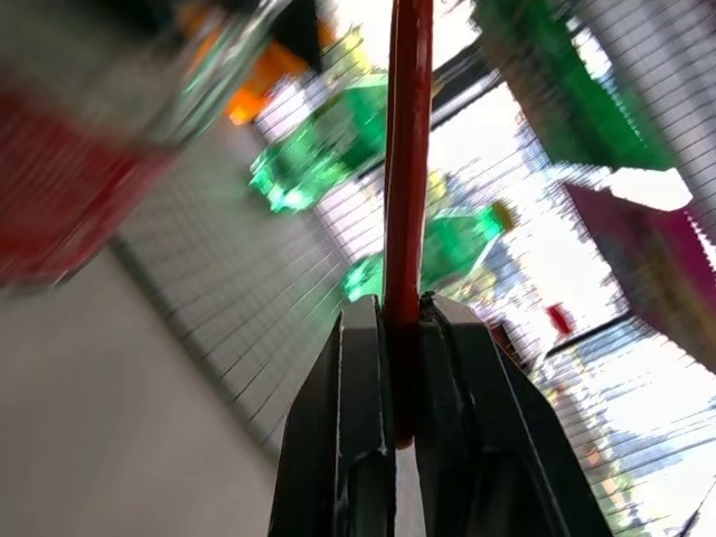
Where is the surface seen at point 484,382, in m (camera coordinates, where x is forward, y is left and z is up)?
(0.066, -0.020, -0.017)

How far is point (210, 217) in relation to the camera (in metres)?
0.29

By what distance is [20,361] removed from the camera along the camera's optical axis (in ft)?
0.45

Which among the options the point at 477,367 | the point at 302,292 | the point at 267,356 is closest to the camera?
the point at 477,367

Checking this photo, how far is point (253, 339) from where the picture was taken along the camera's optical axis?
0.25 meters

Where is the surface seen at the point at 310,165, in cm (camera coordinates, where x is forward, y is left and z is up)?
(33.9, 3.3, 7.9)

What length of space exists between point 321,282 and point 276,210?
0.08m

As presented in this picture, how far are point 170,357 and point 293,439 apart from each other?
0.487 feet

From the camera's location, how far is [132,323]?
0.18 meters

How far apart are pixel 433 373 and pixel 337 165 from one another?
0.28 metres

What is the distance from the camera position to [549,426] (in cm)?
6.3

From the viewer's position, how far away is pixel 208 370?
0.21 m

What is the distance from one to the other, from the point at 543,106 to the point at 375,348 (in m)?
0.21

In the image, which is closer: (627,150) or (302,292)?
(627,150)

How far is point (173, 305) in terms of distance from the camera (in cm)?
21.0

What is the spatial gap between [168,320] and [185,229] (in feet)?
0.23

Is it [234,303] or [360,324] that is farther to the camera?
[234,303]

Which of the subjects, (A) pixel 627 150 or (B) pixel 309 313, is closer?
(A) pixel 627 150

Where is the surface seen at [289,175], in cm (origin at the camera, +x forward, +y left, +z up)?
(34.4, 5.0, 7.3)

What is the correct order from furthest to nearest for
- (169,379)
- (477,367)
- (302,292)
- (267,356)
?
(302,292) → (267,356) → (169,379) → (477,367)

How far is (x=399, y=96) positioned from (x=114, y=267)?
0.524 feet

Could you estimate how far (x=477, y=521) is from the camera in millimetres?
62

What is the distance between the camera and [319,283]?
39.9 cm
